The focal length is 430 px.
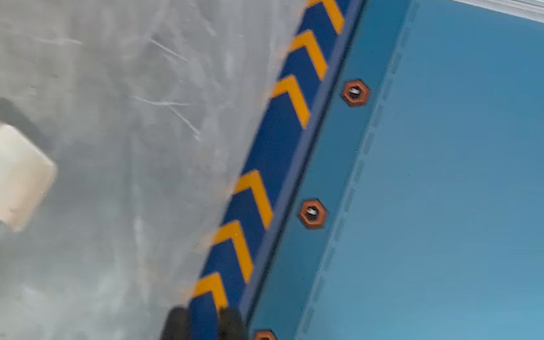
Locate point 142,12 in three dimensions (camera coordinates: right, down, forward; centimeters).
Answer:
(-8.3, -9.3, 25.4)

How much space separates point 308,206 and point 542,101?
0.371 meters

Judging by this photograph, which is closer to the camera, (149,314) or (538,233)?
(149,314)

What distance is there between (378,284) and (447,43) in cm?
36.6

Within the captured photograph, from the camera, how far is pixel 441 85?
2.347ft

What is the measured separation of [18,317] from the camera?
0.855ft

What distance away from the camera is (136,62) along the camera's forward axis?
0.889ft

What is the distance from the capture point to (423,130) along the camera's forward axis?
0.712m

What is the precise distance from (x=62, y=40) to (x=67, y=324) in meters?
0.210

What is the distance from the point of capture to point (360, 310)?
69.7 centimetres

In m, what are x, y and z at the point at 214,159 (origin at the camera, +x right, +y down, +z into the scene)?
(-0.070, -0.014, 0.499)

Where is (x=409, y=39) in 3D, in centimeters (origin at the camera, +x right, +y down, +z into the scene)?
(22.1, -20.6, 72.9)

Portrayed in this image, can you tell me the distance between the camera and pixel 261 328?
27.99 inches

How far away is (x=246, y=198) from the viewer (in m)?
0.735

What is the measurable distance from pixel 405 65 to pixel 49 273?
617 mm

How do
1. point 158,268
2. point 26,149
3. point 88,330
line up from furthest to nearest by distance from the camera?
1. point 158,268
2. point 88,330
3. point 26,149

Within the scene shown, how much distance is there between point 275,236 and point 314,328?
0.131m

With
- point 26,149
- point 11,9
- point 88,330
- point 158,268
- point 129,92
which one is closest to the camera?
point 11,9

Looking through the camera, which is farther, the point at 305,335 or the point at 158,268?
the point at 305,335

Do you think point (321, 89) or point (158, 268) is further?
point (321, 89)

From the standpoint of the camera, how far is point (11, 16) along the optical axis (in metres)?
0.165

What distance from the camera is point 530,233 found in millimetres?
679

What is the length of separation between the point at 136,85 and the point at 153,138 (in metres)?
0.062
